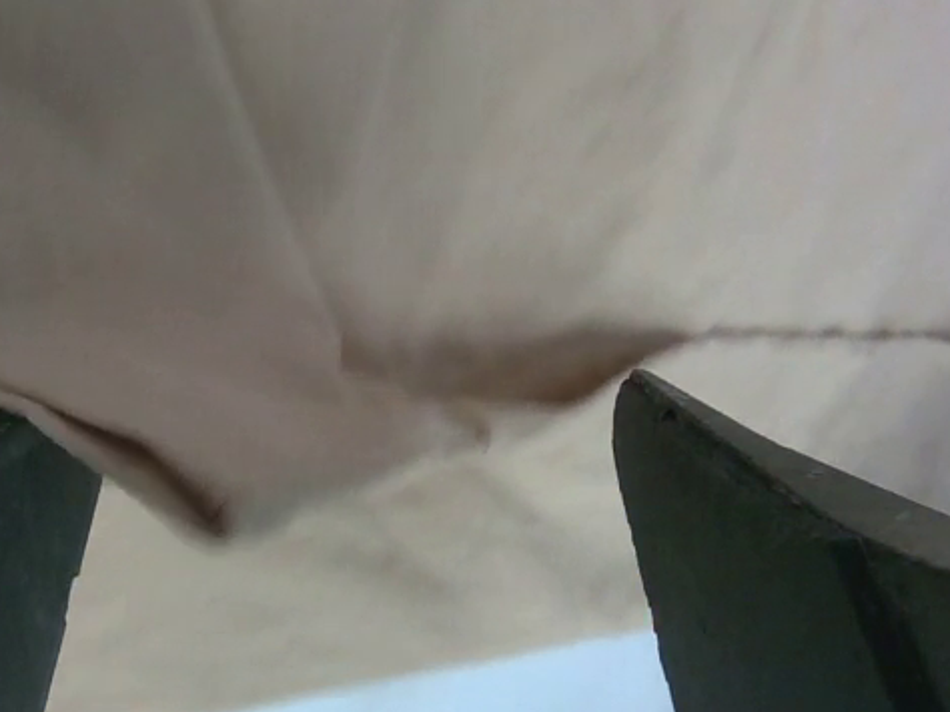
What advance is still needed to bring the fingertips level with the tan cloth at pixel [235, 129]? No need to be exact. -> 0.04 m
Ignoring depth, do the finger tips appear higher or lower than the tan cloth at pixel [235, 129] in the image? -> lower
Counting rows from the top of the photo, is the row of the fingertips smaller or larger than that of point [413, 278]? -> larger
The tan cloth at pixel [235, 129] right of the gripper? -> no
